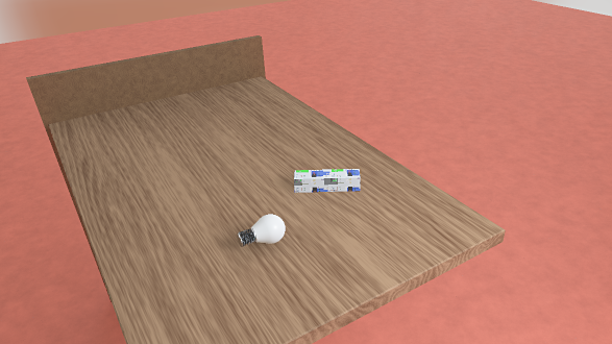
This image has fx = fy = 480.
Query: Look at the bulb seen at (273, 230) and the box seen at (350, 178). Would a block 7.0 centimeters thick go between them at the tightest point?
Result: Yes
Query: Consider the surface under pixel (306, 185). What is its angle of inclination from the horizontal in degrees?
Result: 90
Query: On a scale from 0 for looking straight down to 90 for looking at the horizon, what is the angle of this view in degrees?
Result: 59
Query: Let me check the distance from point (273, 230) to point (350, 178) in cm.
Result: 21.7
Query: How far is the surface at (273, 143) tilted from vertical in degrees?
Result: 90
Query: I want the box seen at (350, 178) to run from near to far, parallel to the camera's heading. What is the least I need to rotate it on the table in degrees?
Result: 87
